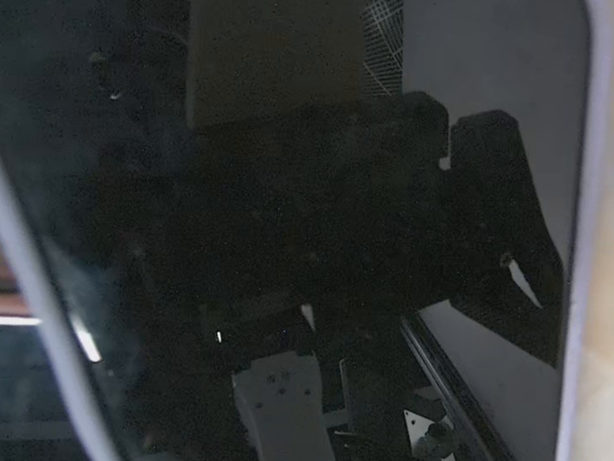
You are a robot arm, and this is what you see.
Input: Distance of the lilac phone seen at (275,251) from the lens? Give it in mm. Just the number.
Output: 96
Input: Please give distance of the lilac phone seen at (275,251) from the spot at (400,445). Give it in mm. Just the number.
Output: 43
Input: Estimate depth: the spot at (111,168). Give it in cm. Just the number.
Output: 9.2
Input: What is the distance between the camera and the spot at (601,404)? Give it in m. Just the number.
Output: 0.105
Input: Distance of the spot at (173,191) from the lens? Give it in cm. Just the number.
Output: 9.3
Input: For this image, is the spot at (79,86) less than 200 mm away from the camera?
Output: Yep.
